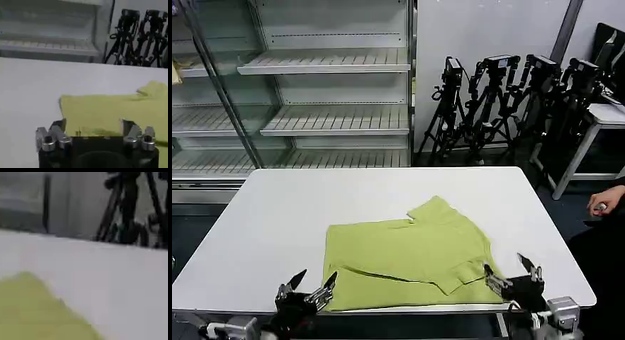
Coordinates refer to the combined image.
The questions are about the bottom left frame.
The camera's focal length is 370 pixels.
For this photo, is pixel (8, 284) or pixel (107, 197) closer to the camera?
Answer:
Pixel (8, 284)
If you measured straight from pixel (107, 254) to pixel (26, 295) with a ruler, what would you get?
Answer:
22 cm
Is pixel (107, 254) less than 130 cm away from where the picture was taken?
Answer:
Yes
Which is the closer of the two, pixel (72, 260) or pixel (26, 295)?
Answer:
Pixel (26, 295)
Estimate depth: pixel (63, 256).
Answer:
66 cm
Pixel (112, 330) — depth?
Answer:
46 cm
